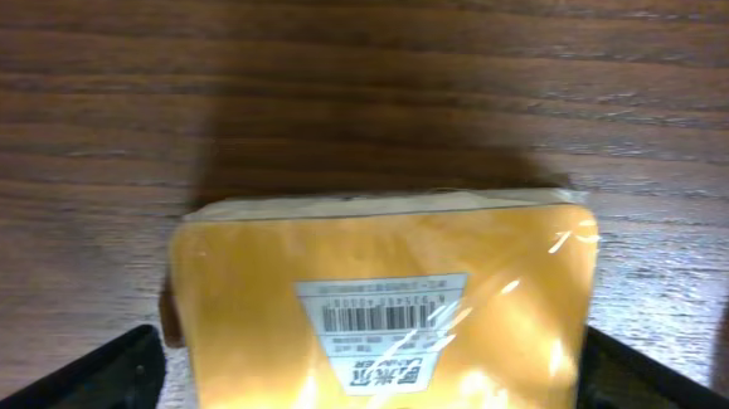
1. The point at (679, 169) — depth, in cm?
8.4
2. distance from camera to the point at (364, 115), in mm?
82
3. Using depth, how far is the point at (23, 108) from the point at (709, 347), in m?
0.165
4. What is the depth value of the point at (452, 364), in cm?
8.0
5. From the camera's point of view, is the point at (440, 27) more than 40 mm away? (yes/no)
Yes.
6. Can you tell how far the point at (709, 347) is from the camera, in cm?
9.8
